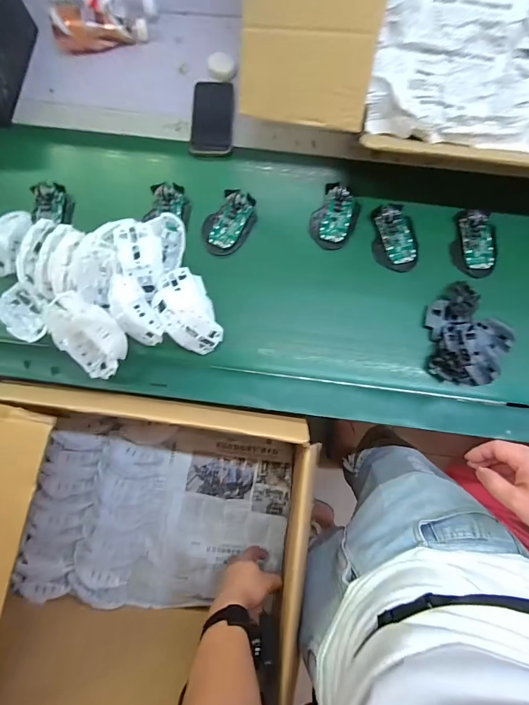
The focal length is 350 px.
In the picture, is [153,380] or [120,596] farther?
[120,596]

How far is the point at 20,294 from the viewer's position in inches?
22.10

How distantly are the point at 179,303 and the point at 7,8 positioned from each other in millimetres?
621

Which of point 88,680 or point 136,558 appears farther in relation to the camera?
point 136,558

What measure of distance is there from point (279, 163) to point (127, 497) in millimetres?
679

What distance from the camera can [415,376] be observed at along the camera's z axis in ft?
1.745

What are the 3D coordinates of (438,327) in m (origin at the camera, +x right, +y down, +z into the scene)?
(0.268, -0.038, 0.522)

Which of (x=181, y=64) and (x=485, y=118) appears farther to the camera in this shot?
(x=181, y=64)

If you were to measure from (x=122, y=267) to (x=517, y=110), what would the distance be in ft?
2.002

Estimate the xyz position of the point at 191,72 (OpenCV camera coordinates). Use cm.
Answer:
(-13.3, -52.0, 63.7)

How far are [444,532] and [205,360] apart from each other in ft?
1.344

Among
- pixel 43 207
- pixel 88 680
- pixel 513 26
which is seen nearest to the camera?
pixel 513 26

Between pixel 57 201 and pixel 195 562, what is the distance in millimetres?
704

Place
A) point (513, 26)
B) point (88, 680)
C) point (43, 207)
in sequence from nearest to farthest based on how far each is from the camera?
point (513, 26) → point (88, 680) → point (43, 207)

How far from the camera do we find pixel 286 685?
0.423 meters

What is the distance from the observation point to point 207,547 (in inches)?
27.36

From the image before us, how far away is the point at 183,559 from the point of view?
2.260ft

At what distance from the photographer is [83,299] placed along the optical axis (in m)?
0.524

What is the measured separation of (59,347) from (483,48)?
708 mm

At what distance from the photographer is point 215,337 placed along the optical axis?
0.524 meters

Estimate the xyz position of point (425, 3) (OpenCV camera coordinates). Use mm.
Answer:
(203, -440, 420)

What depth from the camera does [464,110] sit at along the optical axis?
1.566 ft

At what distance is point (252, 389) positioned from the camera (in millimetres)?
558
